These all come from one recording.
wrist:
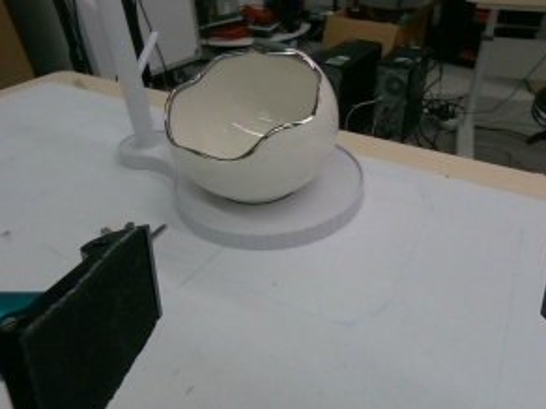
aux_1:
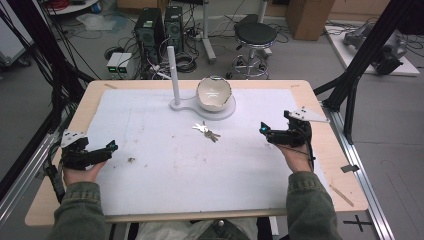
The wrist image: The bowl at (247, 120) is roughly 5.1 inches across.
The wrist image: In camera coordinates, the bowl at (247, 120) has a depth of 14.5 inches.
